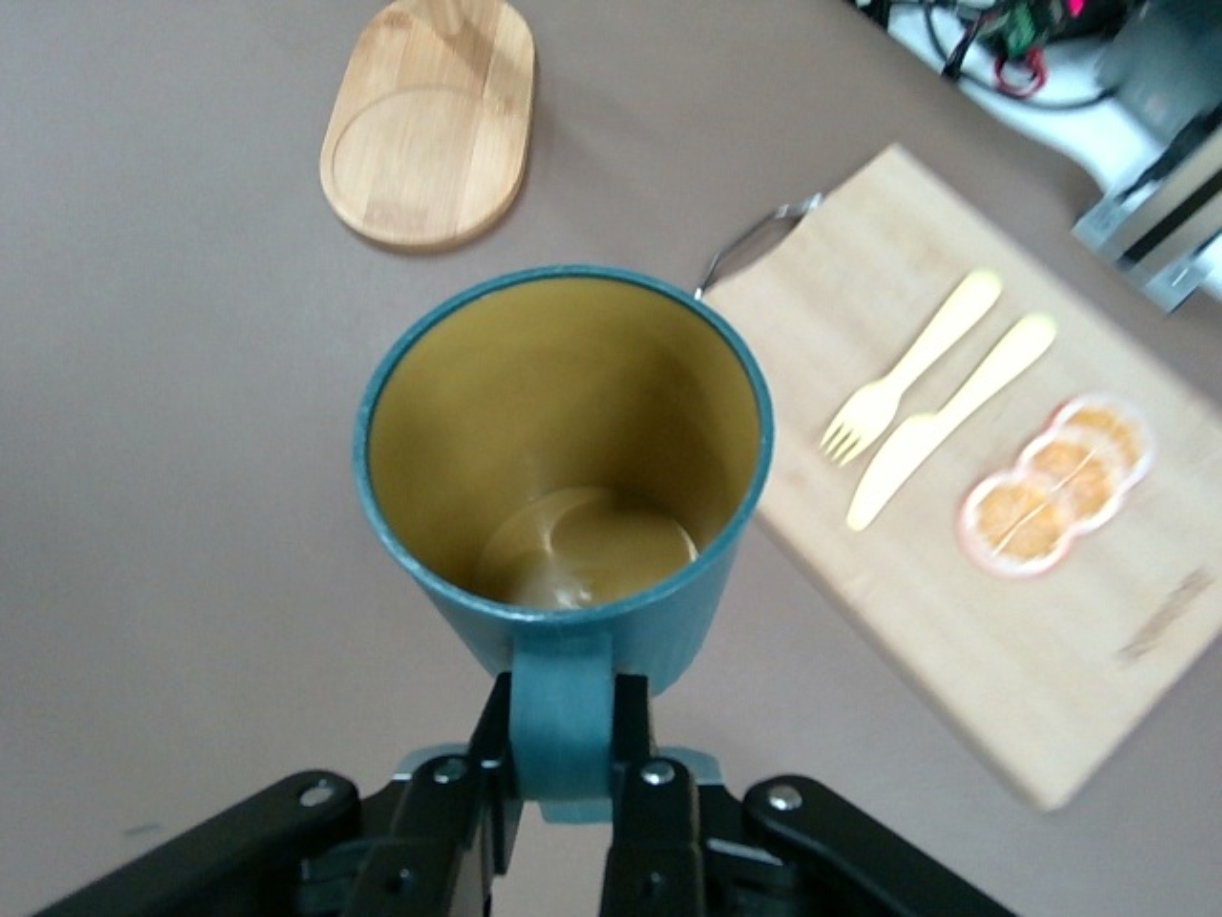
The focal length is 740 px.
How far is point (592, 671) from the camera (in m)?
0.132
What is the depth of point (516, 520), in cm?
22.6
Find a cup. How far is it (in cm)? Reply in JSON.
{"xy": [562, 453], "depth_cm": 21.3}
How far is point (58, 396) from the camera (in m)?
0.457
